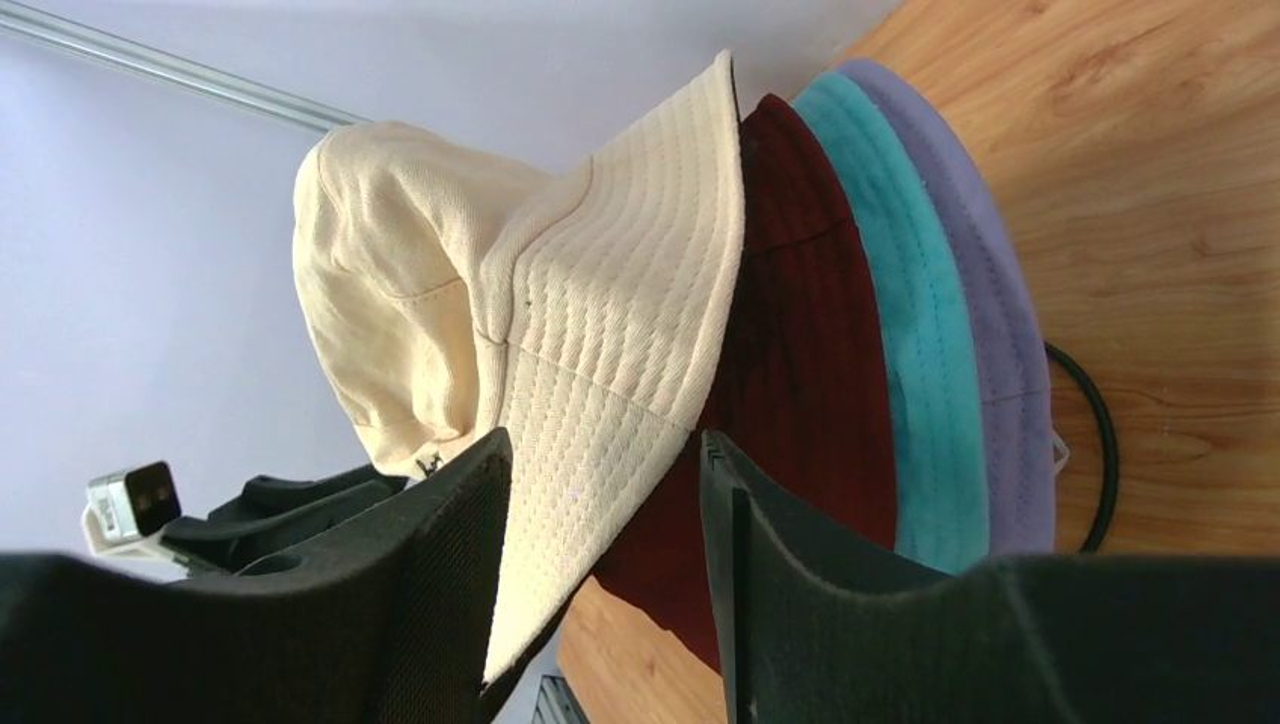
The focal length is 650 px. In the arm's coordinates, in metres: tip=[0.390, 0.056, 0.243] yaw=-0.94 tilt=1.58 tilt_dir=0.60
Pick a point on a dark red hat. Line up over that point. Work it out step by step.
Dark red hat: pixel (797, 403)
Where the gripper would land: (644, 452)
Offset right in the picture ~ 0.004 m
Offset up in the picture ~ 0.027 m
Picture right, in the arm's axes = (cos(yaw), sin(yaw)) = (cos(-0.94), sin(-0.94)) = (0.590, -0.808)
Picture up, in the arm's axes = (-sin(yaw), cos(yaw)) = (0.808, 0.590)
Move = offset right * picture right + offset up * picture up = 0.004 * (0.590, -0.808) + 0.027 * (0.808, 0.590) = (0.024, 0.013) m
Goal = tip + move = (0.390, 0.056) + (0.024, 0.013) = (0.414, 0.069) m
Length of the move = sqrt(0.024**2 + 0.013**2) = 0.027 m
Already lined up (within 0.02 m)? 0.027 >= 0.02, so no
